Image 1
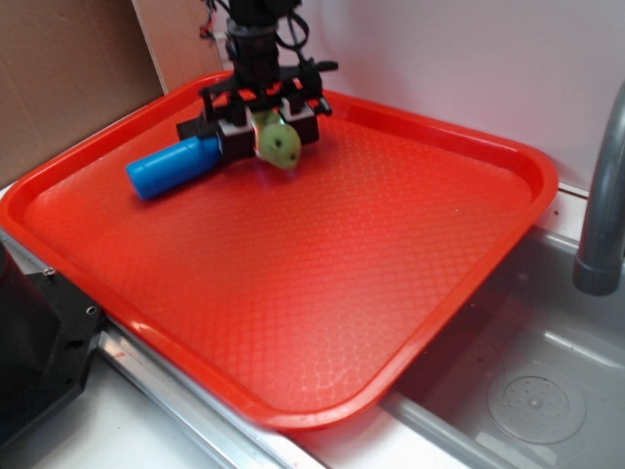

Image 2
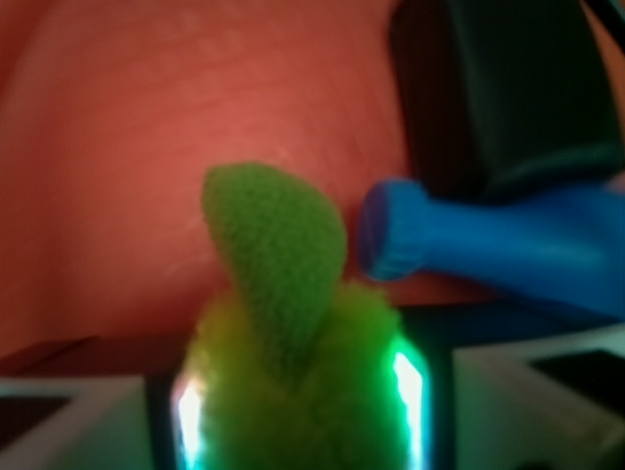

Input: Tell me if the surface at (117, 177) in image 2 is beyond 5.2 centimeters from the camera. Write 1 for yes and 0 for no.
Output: 1
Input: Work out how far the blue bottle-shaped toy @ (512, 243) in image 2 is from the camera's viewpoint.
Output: about 5.8 centimeters
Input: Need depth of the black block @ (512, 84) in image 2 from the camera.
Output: about 6.2 centimeters
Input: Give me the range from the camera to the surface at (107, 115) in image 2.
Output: about 7.4 centimeters
